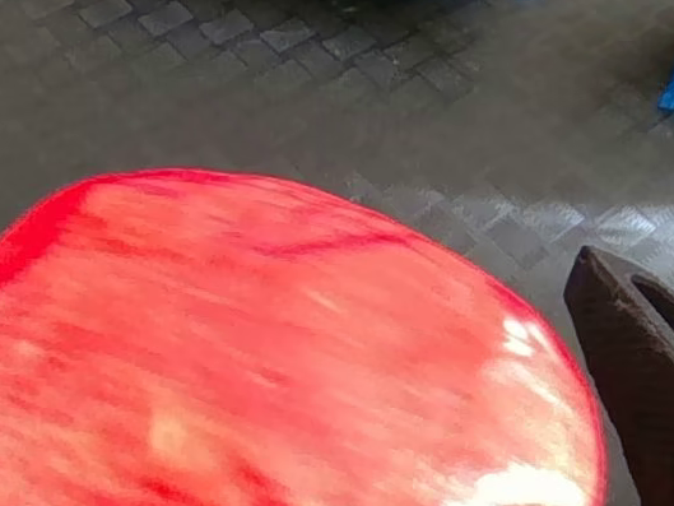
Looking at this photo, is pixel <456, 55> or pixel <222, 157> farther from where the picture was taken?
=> pixel <456, 55>
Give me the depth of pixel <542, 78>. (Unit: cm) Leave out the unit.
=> 23
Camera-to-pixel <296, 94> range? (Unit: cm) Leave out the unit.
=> 21
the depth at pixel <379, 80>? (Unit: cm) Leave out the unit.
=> 22
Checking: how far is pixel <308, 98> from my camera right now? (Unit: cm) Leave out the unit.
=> 21
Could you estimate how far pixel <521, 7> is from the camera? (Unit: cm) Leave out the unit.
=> 24
